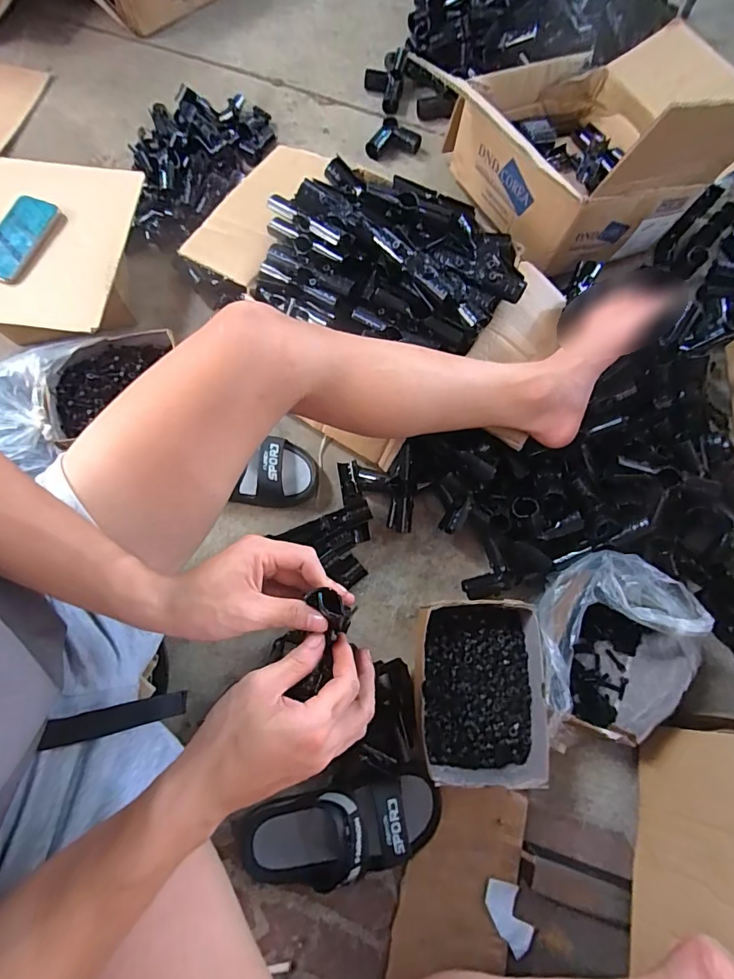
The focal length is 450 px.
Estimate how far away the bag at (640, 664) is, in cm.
59.0
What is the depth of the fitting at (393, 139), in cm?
87.1
